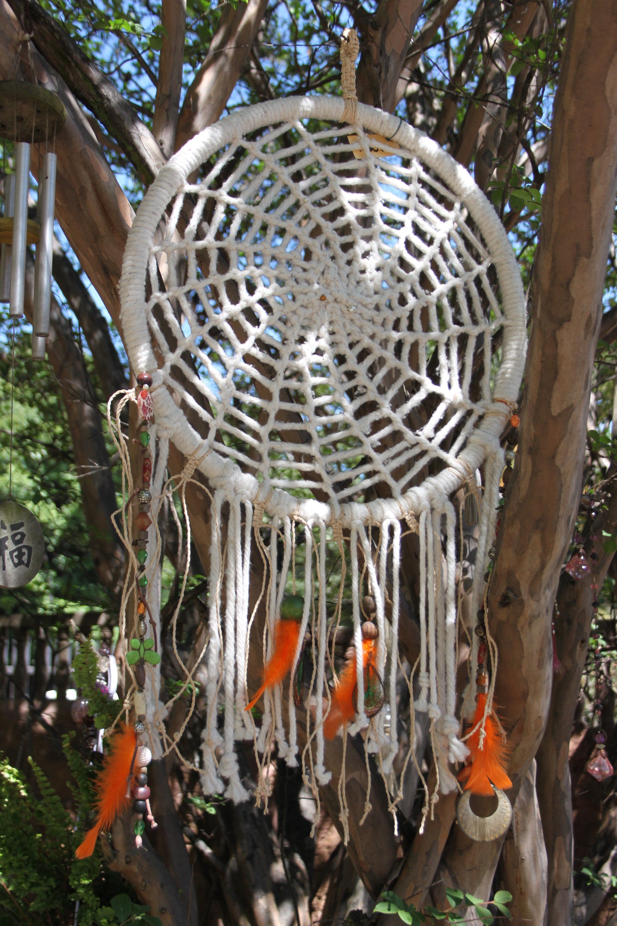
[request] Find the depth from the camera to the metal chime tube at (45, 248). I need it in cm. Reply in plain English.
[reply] Measured from the camera, the metal chime tube at (45, 248) is 108.2 cm away.
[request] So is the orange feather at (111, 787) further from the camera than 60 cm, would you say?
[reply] yes
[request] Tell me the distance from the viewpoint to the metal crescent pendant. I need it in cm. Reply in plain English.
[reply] From the lens, the metal crescent pendant is about 110.3 cm away.
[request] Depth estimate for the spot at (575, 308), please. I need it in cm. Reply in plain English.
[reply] From the lens, the spot at (575, 308) is about 99.1 cm away.
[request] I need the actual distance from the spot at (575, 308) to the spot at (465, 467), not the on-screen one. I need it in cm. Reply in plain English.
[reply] The distance separating the spot at (575, 308) and the spot at (465, 467) is roughly 19.8 cm.
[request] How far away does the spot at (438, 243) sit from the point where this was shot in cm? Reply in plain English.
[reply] The estimated depth of the spot at (438, 243) from the camera is 113.9 cm.
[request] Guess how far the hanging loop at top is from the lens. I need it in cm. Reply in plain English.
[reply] From the lens, the hanging loop at top is about 112.3 cm away.
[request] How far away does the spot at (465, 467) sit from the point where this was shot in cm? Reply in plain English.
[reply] In this image, the depth of the spot at (465, 467) is roughly 110.9 cm.
